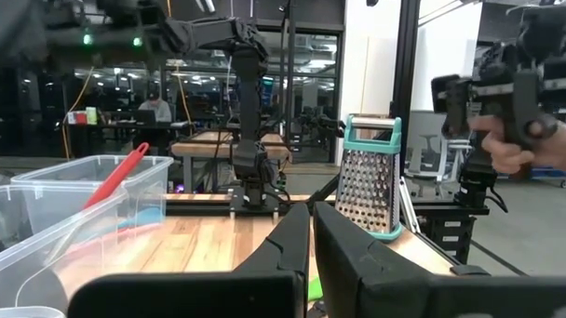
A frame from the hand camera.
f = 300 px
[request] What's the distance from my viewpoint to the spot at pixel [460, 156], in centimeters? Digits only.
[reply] 319.7
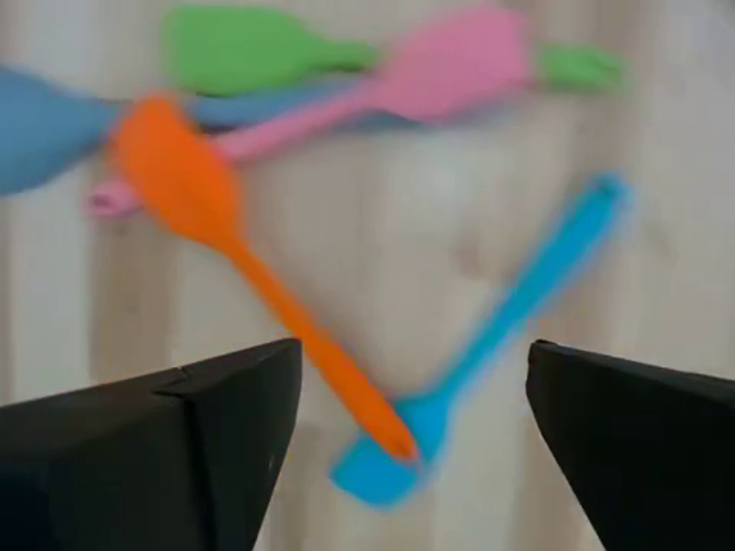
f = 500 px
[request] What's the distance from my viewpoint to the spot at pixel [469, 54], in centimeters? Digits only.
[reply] 21.6
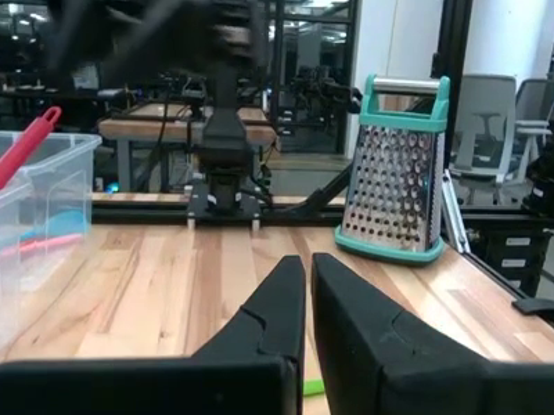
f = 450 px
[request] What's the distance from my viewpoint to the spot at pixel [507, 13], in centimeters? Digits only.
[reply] 361.3
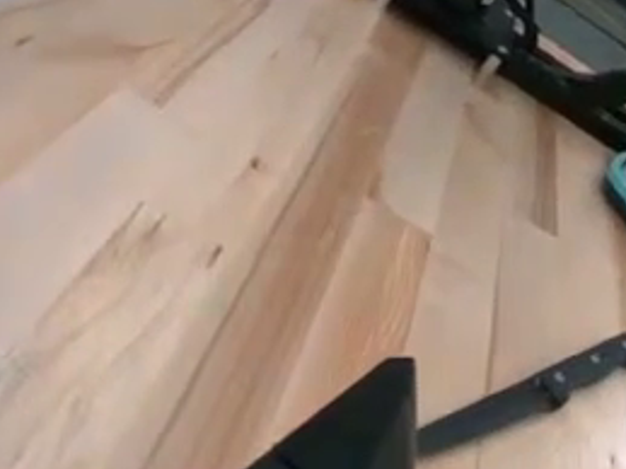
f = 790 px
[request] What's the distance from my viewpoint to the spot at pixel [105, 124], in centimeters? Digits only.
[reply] 38.9
